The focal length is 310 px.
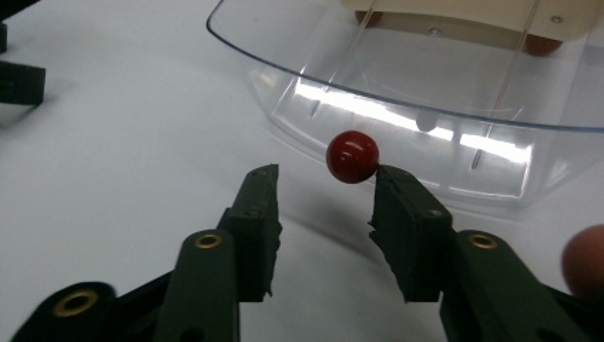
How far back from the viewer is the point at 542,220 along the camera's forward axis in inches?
4.39

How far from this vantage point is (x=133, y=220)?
0.454ft

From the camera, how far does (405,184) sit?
8.2cm

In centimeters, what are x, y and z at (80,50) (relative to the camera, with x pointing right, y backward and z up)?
(-16.6, -23.1, 9.1)

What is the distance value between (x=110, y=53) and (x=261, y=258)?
226 mm

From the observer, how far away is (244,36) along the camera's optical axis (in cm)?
21.0

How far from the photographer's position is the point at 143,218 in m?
0.14

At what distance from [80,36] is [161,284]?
268 millimetres

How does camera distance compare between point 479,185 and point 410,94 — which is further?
point 410,94

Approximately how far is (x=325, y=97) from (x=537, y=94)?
0.10 m

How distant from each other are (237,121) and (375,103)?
2.85 inches

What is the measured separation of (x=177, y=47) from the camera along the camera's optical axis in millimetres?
213

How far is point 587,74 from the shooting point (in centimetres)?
14.6

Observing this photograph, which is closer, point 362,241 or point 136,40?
point 362,241

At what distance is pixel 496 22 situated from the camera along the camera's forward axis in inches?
6.00

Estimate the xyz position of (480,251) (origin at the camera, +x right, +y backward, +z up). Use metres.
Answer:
(0.036, -0.062, -0.016)

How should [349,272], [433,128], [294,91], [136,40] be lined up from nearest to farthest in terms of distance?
1. [349,272]
2. [433,128]
3. [294,91]
4. [136,40]

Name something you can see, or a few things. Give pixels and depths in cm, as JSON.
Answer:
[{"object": "small red knob", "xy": [352, 156], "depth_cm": 9.9}]
